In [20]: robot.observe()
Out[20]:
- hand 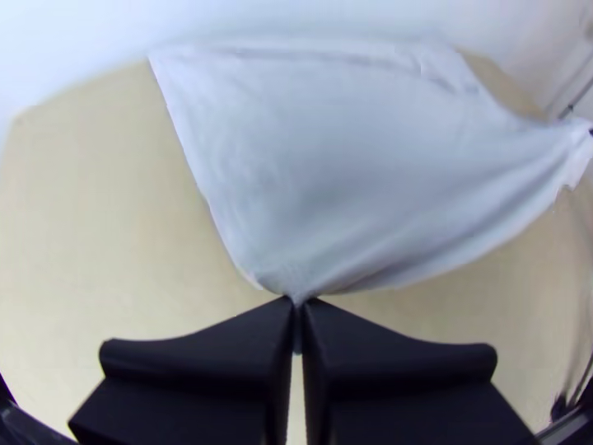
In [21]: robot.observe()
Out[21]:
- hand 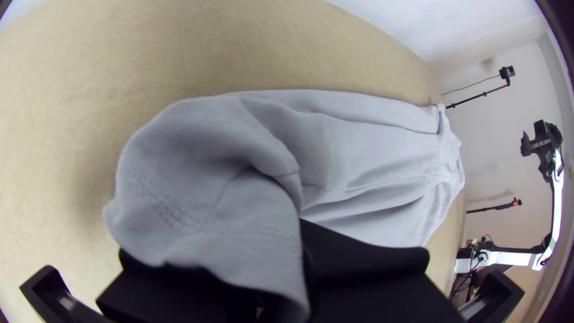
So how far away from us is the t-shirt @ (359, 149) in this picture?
Roughly 16.7 cm

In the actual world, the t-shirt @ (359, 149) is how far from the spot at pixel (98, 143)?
Roughly 18.5 cm

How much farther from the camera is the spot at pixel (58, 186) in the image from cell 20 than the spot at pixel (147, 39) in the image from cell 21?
14.5 cm

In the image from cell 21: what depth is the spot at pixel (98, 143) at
Roughly 7.4 cm

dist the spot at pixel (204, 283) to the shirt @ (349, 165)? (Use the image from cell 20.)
Roughly 19.1 cm

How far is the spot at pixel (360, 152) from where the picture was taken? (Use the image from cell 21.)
Roughly 16.7 cm

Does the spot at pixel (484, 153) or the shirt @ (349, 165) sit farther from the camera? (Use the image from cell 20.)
The spot at pixel (484, 153)

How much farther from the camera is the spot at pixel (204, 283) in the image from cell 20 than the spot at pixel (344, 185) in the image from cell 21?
7.8 cm

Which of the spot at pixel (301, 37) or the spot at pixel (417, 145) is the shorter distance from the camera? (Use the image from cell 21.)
The spot at pixel (301, 37)

